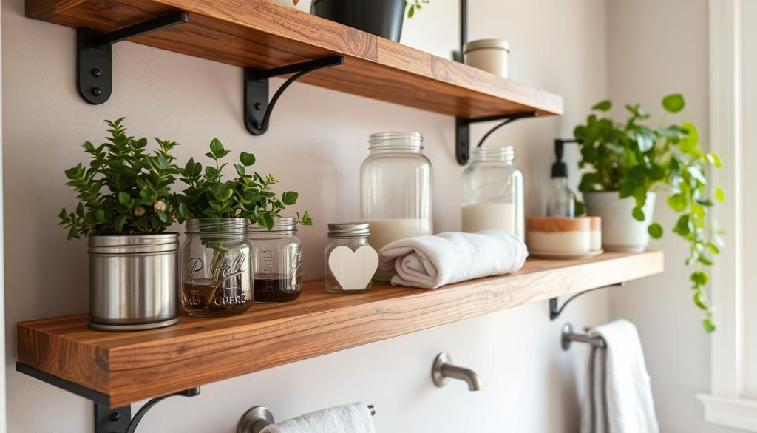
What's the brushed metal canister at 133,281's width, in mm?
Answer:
To grasp the brushed metal canister at 133,281, the gripper must open about 110 mm.
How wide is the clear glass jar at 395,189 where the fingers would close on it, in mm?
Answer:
The real width of the clear glass jar at 395,189 is roughly 111 mm.
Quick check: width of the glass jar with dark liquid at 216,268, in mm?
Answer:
For the glass jar with dark liquid at 216,268, the width is 83 mm.
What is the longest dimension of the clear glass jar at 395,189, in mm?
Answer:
The object referred to as the clear glass jar at 395,189 is roughly 234 mm long.
